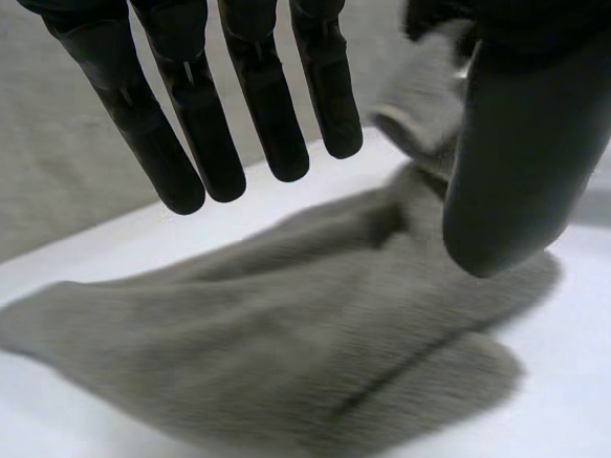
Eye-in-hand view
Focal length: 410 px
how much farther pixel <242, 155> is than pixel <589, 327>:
596 mm
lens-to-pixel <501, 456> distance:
172 mm
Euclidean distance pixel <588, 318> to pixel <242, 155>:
687 mm
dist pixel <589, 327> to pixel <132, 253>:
469 mm
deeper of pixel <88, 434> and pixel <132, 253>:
Pixel <132, 253>
